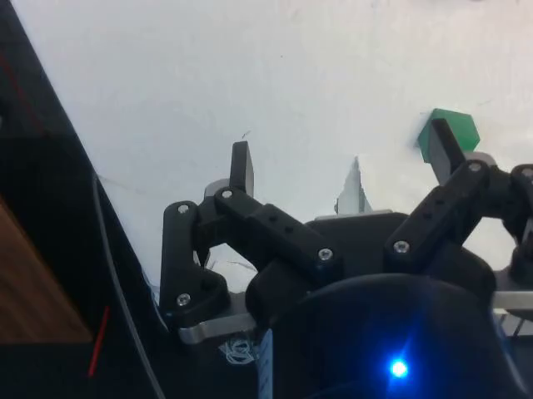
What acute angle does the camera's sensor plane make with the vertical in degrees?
43

